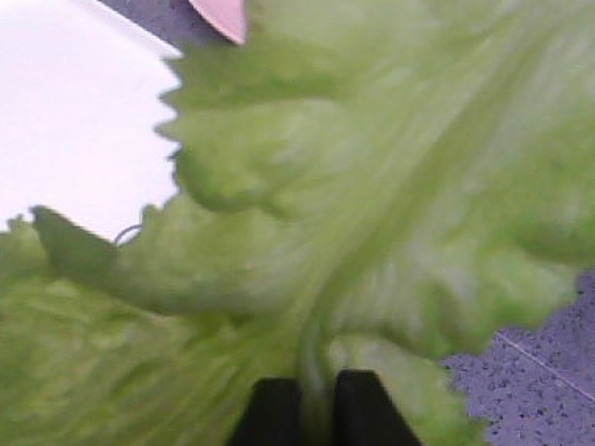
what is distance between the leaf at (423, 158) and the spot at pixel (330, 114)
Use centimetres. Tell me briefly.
The distance from the leaf at (423, 158) to the spot at pixel (330, 114) is 1.6 centimetres.

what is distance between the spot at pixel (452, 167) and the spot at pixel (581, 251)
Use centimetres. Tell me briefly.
The distance from the spot at pixel (452, 167) to the spot at pixel (581, 251) is 2.4 centimetres.

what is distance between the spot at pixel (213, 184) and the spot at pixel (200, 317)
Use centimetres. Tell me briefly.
The distance from the spot at pixel (213, 184) to the spot at pixel (200, 317) is 2.1 centimetres.

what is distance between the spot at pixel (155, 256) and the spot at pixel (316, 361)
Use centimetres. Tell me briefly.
The distance from the spot at pixel (155, 256) to the spot at pixel (316, 361) is 3.0 centimetres.

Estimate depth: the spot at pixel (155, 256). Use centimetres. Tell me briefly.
In camera coordinates, the spot at pixel (155, 256) has a depth of 12.0 centimetres.

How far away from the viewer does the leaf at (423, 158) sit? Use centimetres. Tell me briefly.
From the lens, the leaf at (423, 158) is about 11.6 centimetres away.

